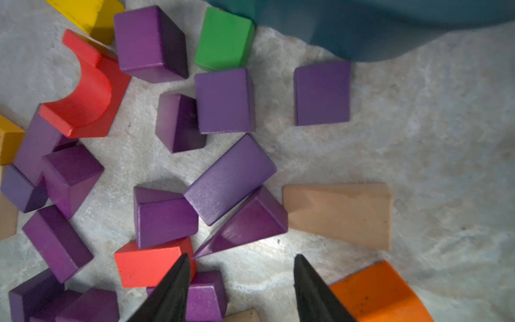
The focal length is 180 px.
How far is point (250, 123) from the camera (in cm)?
10.2
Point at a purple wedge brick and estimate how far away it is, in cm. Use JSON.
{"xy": [245, 222], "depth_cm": 11.2}
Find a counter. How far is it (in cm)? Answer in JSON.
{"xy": [417, 139], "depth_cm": 10.5}
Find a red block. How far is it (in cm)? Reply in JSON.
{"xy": [147, 264], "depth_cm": 13.8}
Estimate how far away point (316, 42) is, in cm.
10.2
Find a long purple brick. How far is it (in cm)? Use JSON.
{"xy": [230, 178], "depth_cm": 11.5}
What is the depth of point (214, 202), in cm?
11.9
